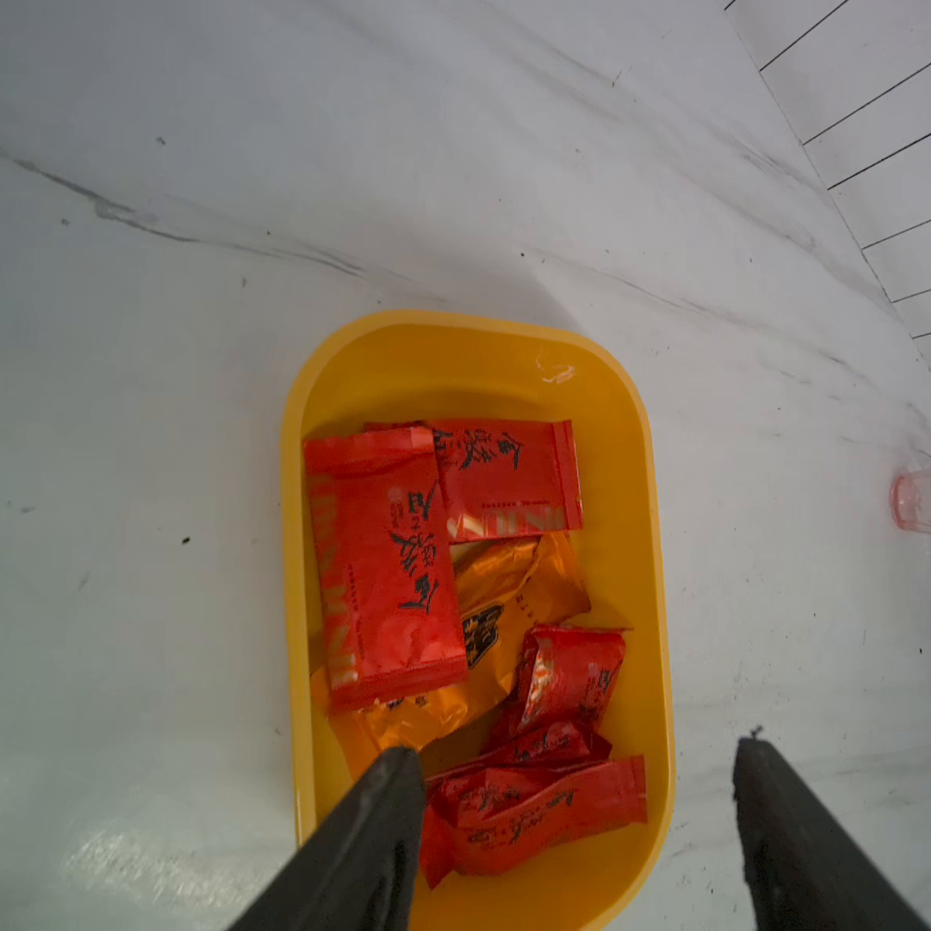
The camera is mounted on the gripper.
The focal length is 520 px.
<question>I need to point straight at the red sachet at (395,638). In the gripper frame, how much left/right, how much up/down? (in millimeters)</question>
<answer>left by 59 / down by 65</answer>
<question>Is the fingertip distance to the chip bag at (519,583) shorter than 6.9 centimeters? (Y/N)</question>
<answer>N.</answer>
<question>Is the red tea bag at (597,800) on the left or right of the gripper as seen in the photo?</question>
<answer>right</answer>
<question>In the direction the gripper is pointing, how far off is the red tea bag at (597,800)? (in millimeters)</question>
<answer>81</answer>
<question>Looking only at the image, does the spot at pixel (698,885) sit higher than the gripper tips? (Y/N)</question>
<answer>N.</answer>
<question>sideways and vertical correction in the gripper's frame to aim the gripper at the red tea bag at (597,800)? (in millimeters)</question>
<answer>right by 24 / down by 143</answer>
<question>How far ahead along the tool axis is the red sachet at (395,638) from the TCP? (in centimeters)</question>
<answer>9.4</answer>
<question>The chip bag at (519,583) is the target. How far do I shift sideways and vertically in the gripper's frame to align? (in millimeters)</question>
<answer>left by 12 / down by 78</answer>
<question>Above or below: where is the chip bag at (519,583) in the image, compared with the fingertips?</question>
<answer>Above.</answer>
